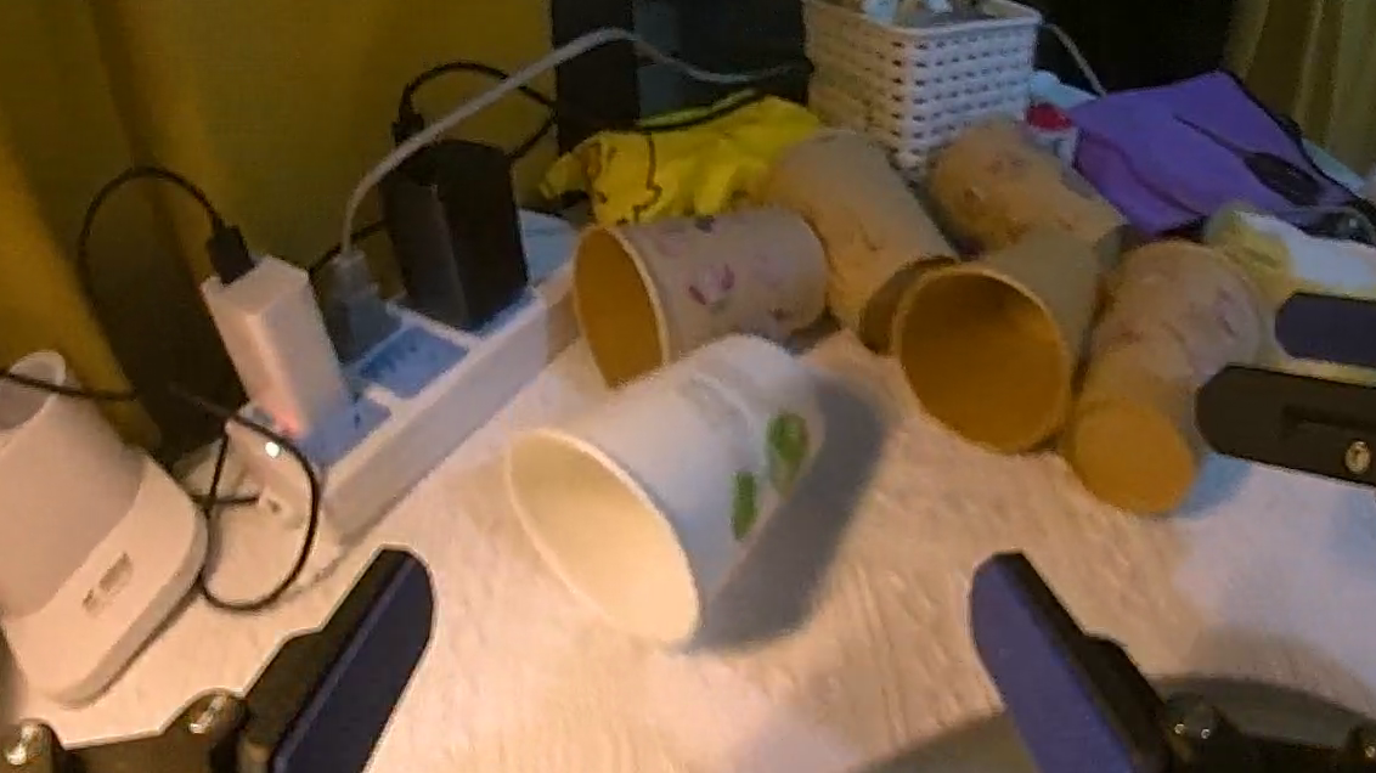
[request] What's the physical length of the white paper cup located at (649, 496)?
A) 0.095 m
B) 0.152 m
C) 0.244 m
[reply] A
[request] Would a 0.03 m slot accommodate the white paper cup located at (649, 496) widthwise?
A) Yes
B) No
[reply] B
[request] In this image, which is closer: the white paper cup located at (649, 496) or the white basket located at (913, 90)?
A) the white basket
B) the white paper cup
[reply] B
